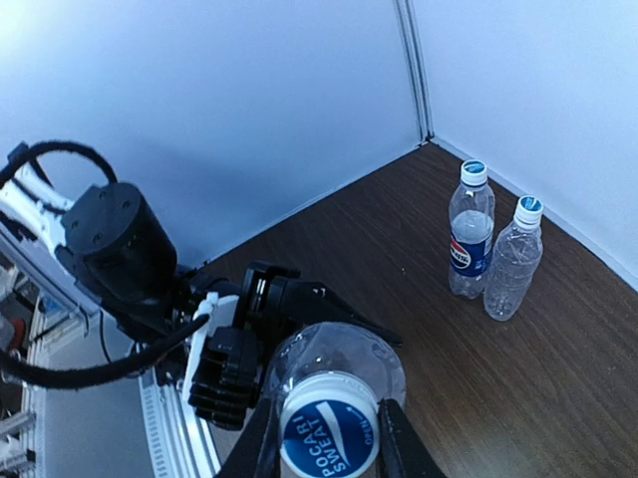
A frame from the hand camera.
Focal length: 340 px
distance from camera to the surface at (x=306, y=131): 28.2 inches
the surface at (x=363, y=352) camera distance: 5.2 inches
lens-to-surface at (x=43, y=189) distance: 10.6 inches
nearer to lens (the surface at (x=418, y=20) / the surface at (x=72, y=100)): The surface at (x=72, y=100)
